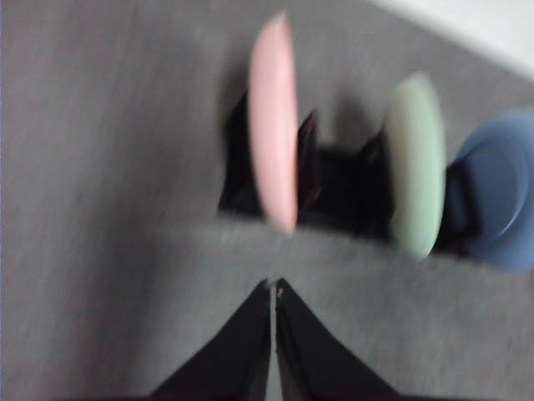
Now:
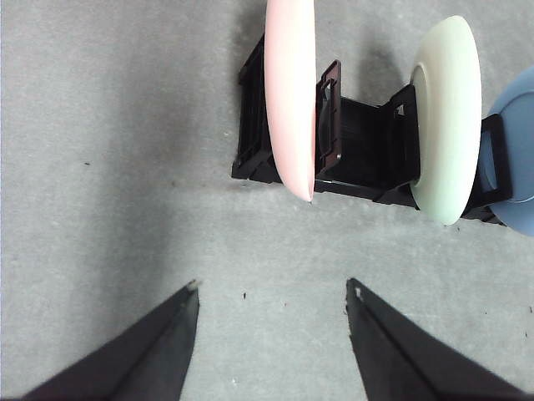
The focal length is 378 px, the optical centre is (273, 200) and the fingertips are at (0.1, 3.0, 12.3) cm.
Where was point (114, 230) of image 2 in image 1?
[104, 257]
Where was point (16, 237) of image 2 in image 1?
[8, 263]
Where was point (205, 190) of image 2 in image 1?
[193, 221]
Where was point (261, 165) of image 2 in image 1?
[247, 200]
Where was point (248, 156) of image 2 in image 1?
[234, 191]
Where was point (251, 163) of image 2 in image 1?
[237, 197]
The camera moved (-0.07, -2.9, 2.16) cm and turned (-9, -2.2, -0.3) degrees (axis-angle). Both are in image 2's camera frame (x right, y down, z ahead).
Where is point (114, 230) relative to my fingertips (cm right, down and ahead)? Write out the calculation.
In image 1: (104, 257)
Lens distortion: small
Without the rotation = (104, 257) rotated by (9, 2.2, 0.3) degrees = (123, 196)
Disparity in y = 196 − 230 = -34 px
Pixels from centre = 196 − 200 = -4 px
Depth = (focal length × move down − pixels from centre × move ahead) / disparity = (378 × (-2.9) − (-4) × 2.16) / (-34) = (-1096.2 − (-8.64)) / (-34) = -1087.56 / (-34) = 32.0 cm
Right of the camera = (x − centre x) × depth / focal length = (114 − 273) × 32.0 / 378 = -13.5 cm
Down from the camera = (y − centre y) × depth / focal length = (230 − 200) × 32.0 / 378 = 2.5 cm
Offset = (right, down, depth) − fingertips = (-13.5, 2.5, 32.0) − (0.1, 3.0, 12.3) = (-13.6, -0.5, 19.7) cm
Between the fingers? no
